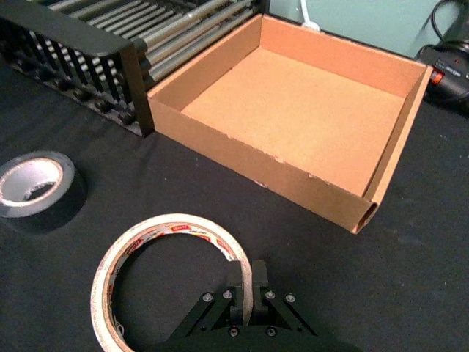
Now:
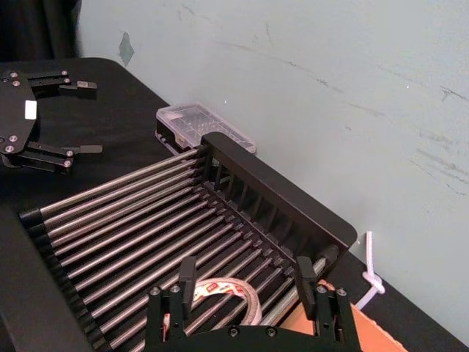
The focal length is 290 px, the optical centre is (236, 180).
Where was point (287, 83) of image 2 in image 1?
out of view
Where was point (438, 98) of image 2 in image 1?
out of view
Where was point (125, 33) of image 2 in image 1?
out of view
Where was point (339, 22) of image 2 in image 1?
out of view
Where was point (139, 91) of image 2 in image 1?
out of view
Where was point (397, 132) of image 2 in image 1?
out of view
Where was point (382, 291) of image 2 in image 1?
[318, 30]
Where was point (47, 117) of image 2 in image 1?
out of view
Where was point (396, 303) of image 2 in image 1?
hidden
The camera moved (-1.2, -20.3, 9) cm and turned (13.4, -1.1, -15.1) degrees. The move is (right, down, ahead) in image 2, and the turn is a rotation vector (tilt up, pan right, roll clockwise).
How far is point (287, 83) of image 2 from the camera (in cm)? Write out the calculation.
In image 1: out of view, so can't triangulate
Depth: about 38.5 cm
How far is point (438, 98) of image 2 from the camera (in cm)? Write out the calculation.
In image 1: out of view, so can't triangulate
Depth: about 26.8 cm
